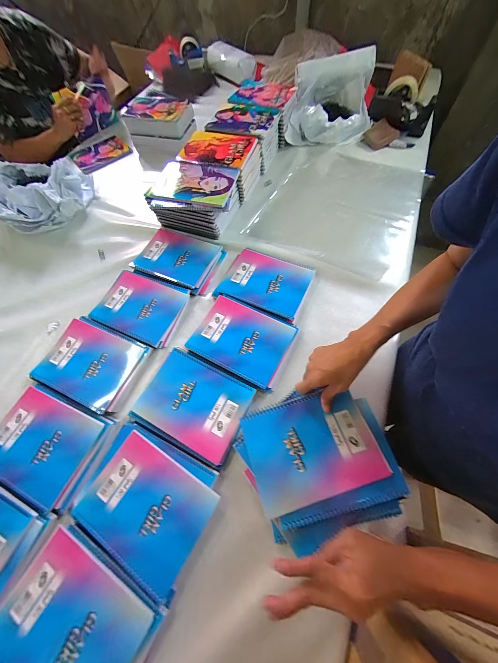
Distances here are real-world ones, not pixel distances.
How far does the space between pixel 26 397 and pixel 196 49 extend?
164.8 cm

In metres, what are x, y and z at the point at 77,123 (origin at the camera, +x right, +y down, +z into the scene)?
(-0.674, -0.817, 0.918)

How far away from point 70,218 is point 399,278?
0.981 meters

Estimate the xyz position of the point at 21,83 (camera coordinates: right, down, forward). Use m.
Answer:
(-0.839, -0.915, 0.863)

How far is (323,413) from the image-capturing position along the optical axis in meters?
0.398

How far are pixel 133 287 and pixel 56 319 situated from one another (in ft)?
0.673

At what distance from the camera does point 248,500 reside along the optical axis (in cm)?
39.1

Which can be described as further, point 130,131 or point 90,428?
point 130,131

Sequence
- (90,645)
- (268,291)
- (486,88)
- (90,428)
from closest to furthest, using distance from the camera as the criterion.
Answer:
(90,645) < (90,428) < (268,291) < (486,88)

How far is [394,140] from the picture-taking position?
83.2cm

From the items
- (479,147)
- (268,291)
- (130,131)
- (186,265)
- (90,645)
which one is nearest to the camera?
(90,645)

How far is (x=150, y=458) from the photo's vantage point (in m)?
0.415

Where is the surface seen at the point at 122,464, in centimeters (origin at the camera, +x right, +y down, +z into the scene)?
(-22.3, 23.5, 41.3)

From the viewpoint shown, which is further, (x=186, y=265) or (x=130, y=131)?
(x=130, y=131)

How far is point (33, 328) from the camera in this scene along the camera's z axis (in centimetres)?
57.4

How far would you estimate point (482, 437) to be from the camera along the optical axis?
0.781 ft

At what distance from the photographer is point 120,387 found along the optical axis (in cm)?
48.7

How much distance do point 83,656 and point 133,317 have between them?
527mm

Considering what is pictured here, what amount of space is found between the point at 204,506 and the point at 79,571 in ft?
0.650

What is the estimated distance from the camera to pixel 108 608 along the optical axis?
1.088ft

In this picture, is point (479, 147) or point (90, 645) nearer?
point (90, 645)

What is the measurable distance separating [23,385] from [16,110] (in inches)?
42.77

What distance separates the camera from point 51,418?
456 mm
